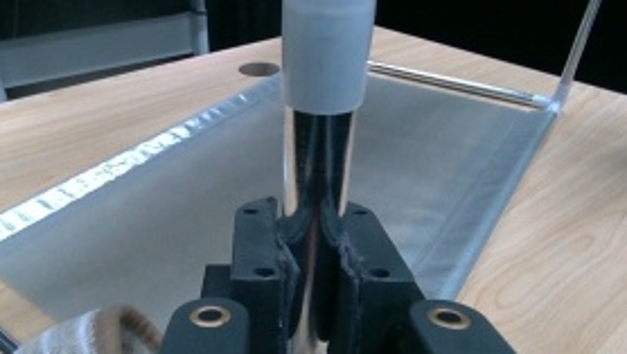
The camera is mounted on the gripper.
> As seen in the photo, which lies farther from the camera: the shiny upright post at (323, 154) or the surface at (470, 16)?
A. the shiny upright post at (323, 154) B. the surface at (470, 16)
B.
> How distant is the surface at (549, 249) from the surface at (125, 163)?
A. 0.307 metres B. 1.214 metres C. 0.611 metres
A.
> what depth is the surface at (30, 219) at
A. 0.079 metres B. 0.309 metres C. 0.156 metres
B.
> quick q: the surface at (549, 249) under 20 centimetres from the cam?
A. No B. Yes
A.
